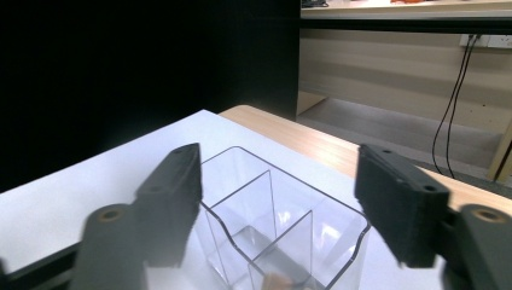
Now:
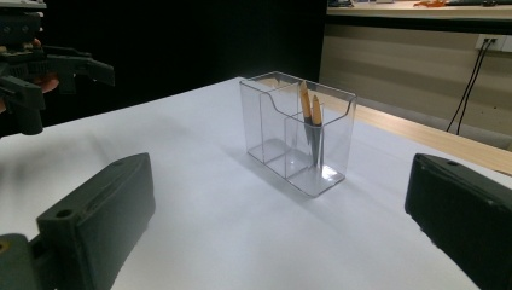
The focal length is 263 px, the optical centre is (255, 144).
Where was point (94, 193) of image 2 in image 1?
on the gripper
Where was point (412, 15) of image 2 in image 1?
[389, 13]
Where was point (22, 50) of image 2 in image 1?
out of view
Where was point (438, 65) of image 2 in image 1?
[422, 64]
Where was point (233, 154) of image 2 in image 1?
[188, 264]
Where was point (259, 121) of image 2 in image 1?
[214, 241]
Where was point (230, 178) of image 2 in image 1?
out of view
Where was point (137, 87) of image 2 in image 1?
[88, 123]
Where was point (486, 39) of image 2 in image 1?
[470, 35]
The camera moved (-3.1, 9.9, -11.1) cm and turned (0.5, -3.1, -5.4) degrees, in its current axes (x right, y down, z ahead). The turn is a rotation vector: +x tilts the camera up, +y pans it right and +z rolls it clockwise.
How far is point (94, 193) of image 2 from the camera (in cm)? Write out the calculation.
Same point in image 1: it moves with the camera, so can't triangulate
Estimated depth ≈ 5.7 cm
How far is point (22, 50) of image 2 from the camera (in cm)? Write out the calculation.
Same point in image 1: out of view, so can't triangulate
Estimated depth ≈ 31.1 cm
